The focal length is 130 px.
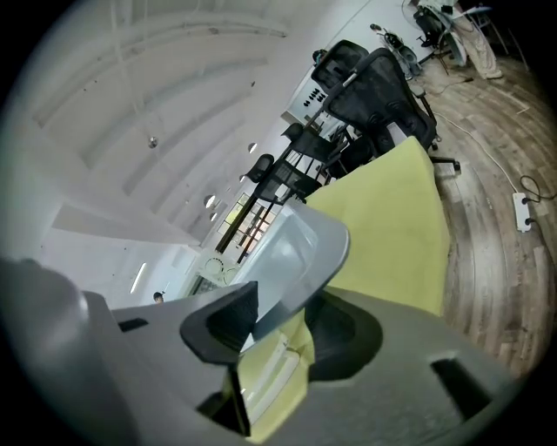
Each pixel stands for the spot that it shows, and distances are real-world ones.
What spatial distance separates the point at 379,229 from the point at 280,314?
0.266 meters

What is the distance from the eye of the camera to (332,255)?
3.38 inches

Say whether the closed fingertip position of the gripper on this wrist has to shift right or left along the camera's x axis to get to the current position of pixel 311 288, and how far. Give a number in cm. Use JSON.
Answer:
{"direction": "right", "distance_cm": 2.8}

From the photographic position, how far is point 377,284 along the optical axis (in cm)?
18.3

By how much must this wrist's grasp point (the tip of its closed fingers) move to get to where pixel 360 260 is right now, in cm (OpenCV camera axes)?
(17.4, 3.2, 13.6)

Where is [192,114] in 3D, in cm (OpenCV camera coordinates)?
(-228.5, -274.8, 249.5)

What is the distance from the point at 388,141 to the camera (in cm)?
66.9

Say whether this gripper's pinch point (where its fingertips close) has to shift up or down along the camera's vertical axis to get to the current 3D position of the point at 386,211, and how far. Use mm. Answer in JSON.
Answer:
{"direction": "up", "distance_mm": 72}

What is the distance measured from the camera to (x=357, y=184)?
398mm

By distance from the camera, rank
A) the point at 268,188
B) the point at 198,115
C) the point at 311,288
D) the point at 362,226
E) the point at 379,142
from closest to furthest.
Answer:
the point at 311,288
the point at 362,226
the point at 379,142
the point at 268,188
the point at 198,115

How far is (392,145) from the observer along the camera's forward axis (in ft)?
2.208

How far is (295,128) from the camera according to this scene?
4.531 ft

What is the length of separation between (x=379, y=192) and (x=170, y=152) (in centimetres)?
433.8

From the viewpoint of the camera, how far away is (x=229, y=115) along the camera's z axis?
376.7 cm

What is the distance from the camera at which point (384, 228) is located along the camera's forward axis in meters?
0.232

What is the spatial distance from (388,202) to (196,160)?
516.7 centimetres

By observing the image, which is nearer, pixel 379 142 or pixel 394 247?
pixel 394 247

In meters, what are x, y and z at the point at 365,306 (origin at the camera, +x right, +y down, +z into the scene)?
(0.050, 0.050, 0.060)

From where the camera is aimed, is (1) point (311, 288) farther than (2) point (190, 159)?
No

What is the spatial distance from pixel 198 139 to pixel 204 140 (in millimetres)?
250

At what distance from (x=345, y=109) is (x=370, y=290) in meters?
0.970

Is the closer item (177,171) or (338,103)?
(338,103)

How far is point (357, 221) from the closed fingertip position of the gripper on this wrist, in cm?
29.6

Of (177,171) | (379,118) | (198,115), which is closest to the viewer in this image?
(379,118)

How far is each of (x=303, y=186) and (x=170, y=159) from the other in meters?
3.858

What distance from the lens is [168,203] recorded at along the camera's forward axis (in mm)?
3639

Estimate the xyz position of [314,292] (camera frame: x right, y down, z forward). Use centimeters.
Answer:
(2.3, 4.9, 8.0)
